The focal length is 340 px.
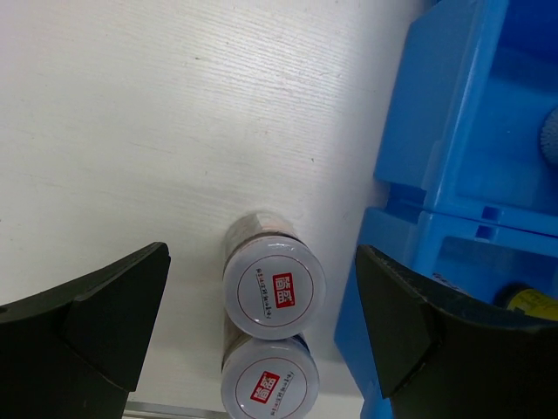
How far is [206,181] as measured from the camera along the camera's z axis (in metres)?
0.274

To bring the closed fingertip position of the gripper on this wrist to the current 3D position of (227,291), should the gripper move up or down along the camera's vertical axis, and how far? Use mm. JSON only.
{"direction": "down", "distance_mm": 28}

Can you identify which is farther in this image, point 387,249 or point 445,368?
point 387,249

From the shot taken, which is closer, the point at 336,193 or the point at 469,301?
the point at 469,301

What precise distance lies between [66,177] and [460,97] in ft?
0.889

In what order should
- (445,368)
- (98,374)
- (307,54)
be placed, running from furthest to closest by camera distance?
1. (307,54)
2. (98,374)
3. (445,368)

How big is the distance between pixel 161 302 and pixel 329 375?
0.554ft

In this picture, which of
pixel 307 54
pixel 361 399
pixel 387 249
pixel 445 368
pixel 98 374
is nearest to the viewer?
pixel 445 368

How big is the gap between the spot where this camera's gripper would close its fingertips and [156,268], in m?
0.044

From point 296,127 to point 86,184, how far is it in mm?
170

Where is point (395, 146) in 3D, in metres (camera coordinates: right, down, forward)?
(0.093, -0.050, 0.258)

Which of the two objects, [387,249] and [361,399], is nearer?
[387,249]

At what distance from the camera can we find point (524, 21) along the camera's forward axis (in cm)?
23.8

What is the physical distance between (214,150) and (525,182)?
0.278m

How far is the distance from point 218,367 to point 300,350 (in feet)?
0.418

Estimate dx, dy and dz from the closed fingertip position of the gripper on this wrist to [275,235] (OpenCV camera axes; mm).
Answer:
(7, -3, 56)

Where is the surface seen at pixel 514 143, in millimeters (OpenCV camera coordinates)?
(215, -61, 300)

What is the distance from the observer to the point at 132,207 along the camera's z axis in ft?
0.886

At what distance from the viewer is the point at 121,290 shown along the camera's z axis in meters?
0.107

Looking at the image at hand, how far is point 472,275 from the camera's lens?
0.317 m

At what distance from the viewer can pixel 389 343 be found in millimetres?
105

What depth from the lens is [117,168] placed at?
0.264 meters

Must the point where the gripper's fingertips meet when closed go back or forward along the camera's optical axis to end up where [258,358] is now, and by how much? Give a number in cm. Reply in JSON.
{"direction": "forward", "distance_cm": 5.3}

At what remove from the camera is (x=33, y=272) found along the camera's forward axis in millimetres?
269

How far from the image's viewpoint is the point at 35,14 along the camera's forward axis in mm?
238

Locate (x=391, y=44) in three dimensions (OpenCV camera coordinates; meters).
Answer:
(0.096, -0.135, 0.273)

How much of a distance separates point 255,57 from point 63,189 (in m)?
0.179
